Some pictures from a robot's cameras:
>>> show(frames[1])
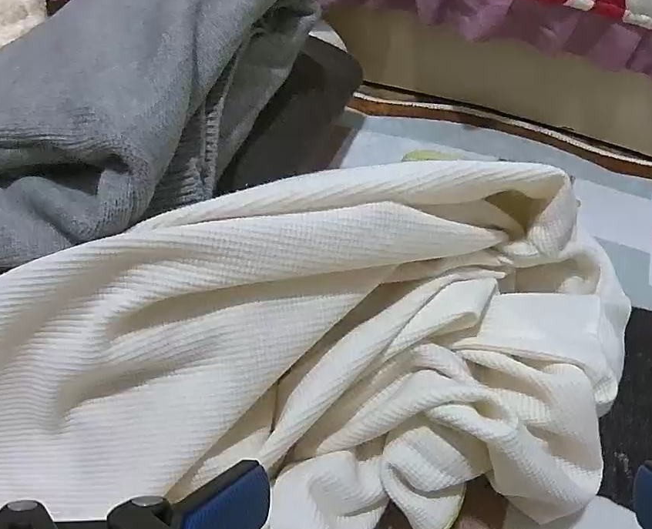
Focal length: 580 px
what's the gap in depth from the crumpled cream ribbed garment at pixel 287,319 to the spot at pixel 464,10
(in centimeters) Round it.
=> That's about 20 centimetres.
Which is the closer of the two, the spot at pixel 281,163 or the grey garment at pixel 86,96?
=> It looks like the grey garment at pixel 86,96 is nearer.
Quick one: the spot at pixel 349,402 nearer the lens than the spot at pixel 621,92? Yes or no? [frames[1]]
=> Yes
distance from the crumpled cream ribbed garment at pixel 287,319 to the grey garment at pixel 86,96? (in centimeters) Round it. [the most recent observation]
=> I'd say 14 centimetres.
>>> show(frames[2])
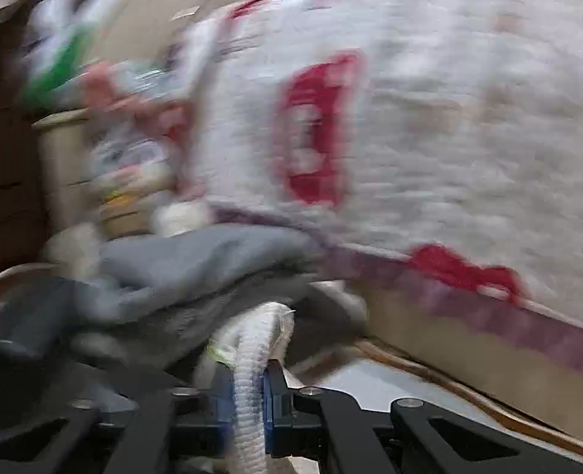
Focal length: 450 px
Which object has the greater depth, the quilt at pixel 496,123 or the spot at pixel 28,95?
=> Looks like the spot at pixel 28,95.
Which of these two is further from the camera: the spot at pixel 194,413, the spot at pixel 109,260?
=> The spot at pixel 109,260 is the more distant one.
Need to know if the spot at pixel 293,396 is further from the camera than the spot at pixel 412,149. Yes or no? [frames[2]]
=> No
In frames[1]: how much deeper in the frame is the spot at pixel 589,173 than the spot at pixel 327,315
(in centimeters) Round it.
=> Something like 22 centimetres.
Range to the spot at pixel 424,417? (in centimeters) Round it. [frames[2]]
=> The camera is 8 centimetres from the spot at pixel 424,417.
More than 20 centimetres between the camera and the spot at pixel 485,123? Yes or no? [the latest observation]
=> Yes
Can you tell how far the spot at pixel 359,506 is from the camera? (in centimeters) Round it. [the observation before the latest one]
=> Estimated at 26 centimetres.
